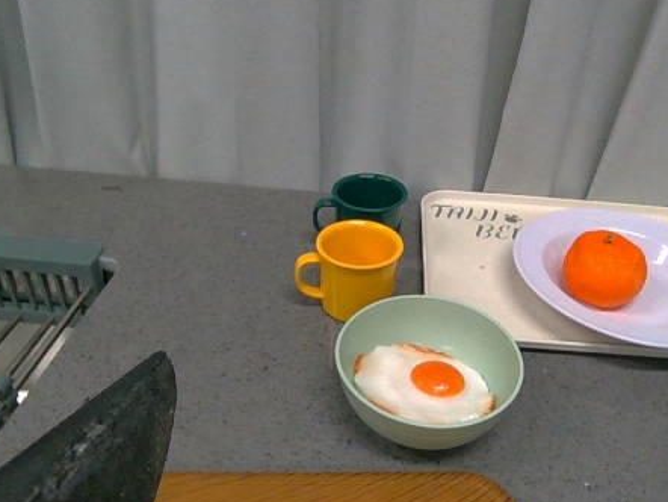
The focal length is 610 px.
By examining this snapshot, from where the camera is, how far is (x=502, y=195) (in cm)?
71.7

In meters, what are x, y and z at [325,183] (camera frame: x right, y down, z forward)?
(-0.009, -0.082, 0.746)

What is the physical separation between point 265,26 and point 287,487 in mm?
476

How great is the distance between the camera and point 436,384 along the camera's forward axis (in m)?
0.443

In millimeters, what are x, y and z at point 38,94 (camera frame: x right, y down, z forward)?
(-345, -183, 726)

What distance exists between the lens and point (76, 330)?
53.8 centimetres

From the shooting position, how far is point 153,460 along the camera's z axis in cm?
9.0

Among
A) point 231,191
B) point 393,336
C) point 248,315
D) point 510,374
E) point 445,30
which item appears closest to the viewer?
point 510,374

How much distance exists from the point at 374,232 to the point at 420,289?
0.259 feet

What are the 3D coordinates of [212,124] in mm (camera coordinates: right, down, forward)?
(-141, -147, 717)

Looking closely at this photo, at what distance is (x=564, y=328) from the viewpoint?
538mm

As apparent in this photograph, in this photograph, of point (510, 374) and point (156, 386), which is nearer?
point (156, 386)

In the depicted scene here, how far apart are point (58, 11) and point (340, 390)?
1.698 feet

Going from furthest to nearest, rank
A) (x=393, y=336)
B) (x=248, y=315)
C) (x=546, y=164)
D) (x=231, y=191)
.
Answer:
(x=231, y=191)
(x=546, y=164)
(x=248, y=315)
(x=393, y=336)

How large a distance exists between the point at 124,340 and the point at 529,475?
0.343 m

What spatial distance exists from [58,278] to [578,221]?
21.47 inches

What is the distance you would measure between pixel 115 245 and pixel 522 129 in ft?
1.511

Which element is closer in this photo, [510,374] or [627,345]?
[510,374]

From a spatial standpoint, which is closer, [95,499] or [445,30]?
[95,499]

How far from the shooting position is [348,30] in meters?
0.647

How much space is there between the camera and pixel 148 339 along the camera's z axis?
52.1 cm

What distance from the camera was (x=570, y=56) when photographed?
62.0cm

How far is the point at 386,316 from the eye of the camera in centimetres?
48.0
